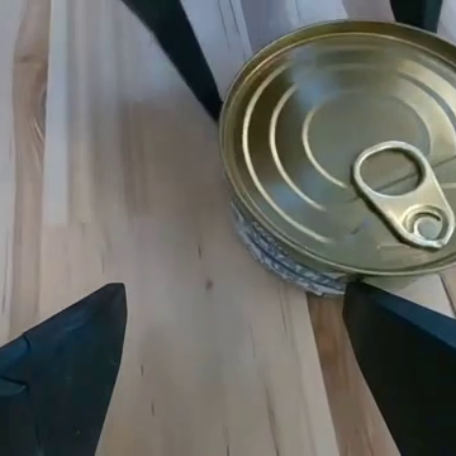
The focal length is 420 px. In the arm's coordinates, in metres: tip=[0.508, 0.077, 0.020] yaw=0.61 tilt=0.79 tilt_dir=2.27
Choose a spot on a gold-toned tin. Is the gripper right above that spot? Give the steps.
Gold-toned tin: pixel (378, 153)
Spot straight below the gripper: (237, 319)
Error right in the picture: about 0.038 m
Error up in the picture: about 0.034 m
Picture right, in the arm's axes = (cos(yaw), sin(yaw)) = (cos(0.61), sin(0.61)) = (0.820, 0.573)
Picture up, in the arm's axes = (-sin(yaw), cos(yaw)) = (-0.573, 0.820)
Move = error right * picture right + error up * picture up = 0.038 * (0.820, 0.573) + 0.034 * (-0.573, 0.820) = (0.012, 0.050) m
Goal = tip + move = (0.508, 0.077) + (0.012, 0.050) = (0.520, 0.127) m
Distance to move = sqrt(0.012^2 + 0.050^2) = 0.051 m
Lined up (within 0.02 m)? 0.051 >= 0.02, so no
